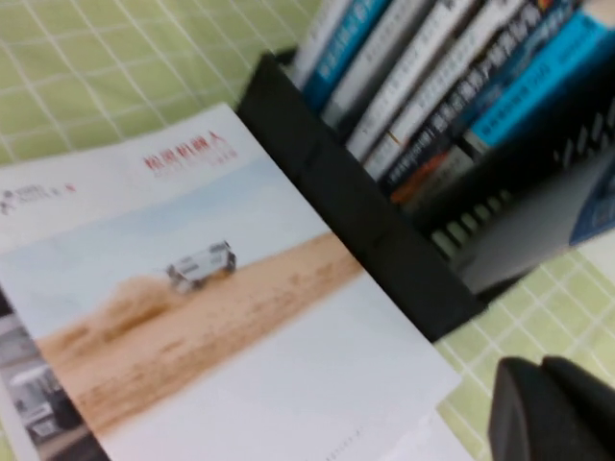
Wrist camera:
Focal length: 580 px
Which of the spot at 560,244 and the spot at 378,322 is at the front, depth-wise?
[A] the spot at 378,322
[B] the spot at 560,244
B
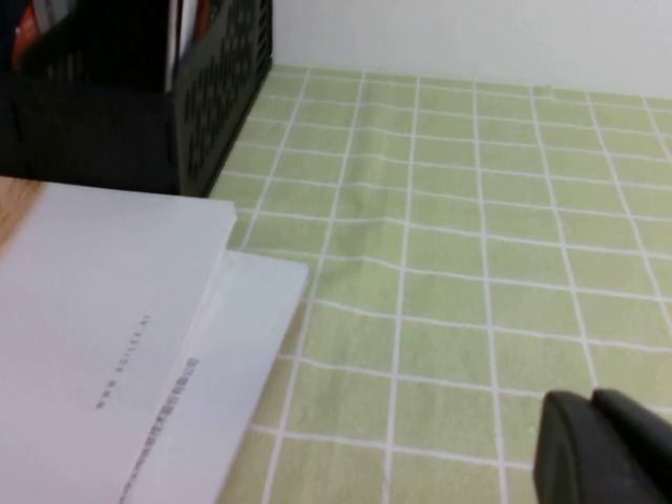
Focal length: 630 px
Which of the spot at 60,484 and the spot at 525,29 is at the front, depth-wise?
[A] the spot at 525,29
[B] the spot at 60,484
B
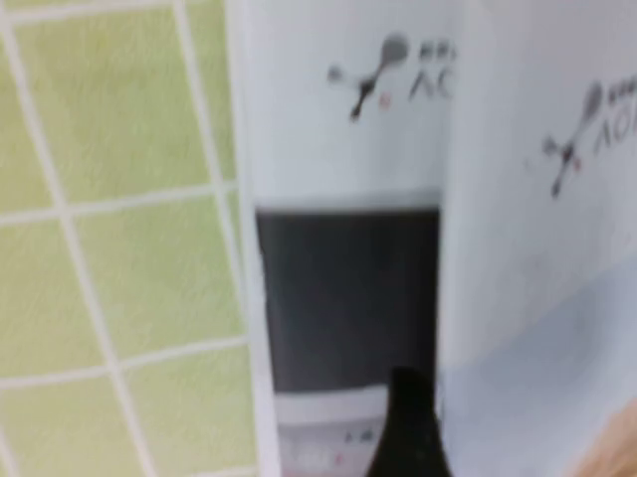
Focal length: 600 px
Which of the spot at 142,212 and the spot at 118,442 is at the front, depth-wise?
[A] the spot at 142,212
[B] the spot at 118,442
A
